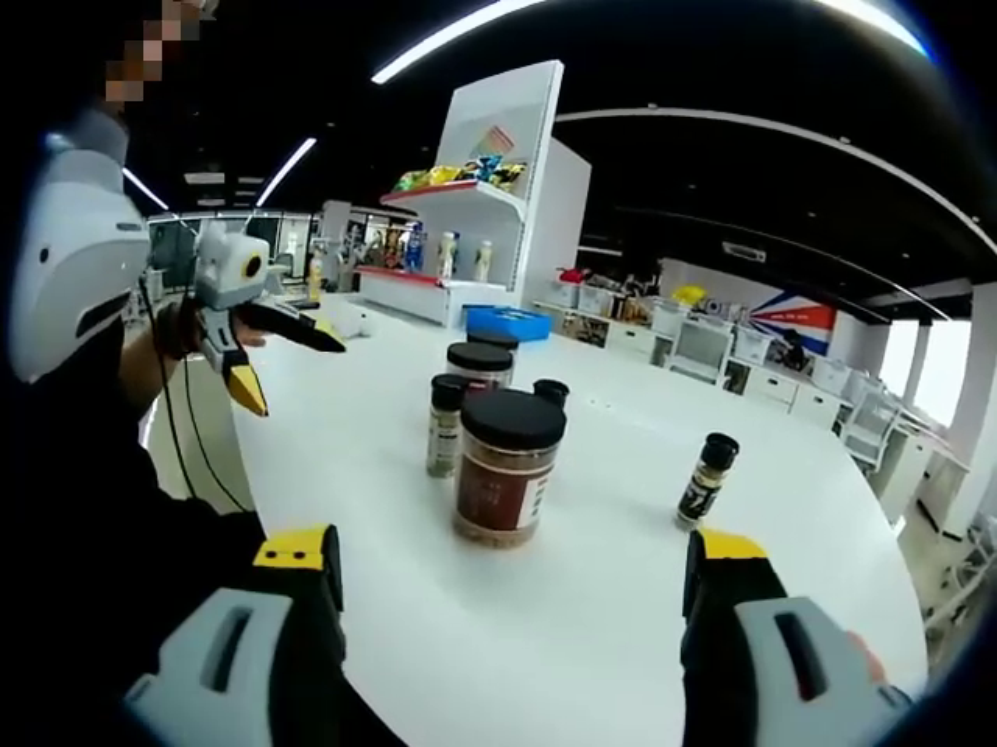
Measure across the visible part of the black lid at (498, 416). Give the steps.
True size ≈ 7.8 cm
Edge pixels: (462, 407), (562, 432)
Size in pixels = √((562 - 462)² + (432 - 407)²) = 103 px
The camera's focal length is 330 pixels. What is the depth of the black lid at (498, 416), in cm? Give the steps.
Distance from the camera = focal length × true size / size in pixels = 330 × 7.8 / 103 = 25.0 cm
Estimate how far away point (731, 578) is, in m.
0.062
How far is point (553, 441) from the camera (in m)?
0.241
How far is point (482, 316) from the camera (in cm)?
106.3
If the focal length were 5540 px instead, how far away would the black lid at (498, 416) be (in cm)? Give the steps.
Distance from the camera = focal length × true size / size in pixels = 5540 × 7.8 / 103 = 419.5 cm
